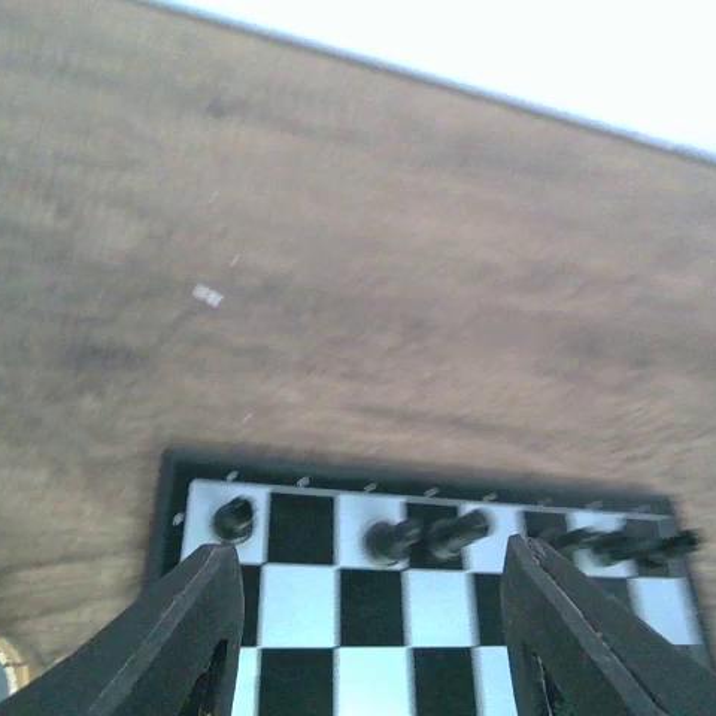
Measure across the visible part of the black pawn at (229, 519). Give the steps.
Actual size: about 1.6 cm
Edges: (212, 519), (252, 519)
Apparent size = 252 - 212 = 40 px
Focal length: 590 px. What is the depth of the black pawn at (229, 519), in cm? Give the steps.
Distance = focal length * actual size / apparent size = 590 * 1.6 / 40 = 23.6 cm
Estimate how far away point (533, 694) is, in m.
0.08
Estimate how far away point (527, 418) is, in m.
0.34
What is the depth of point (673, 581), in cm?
30.6
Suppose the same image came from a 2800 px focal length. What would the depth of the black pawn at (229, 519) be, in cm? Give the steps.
Distance = focal length * actual size / apparent size = 2800 * 1.6 / 40 = 112.0 cm
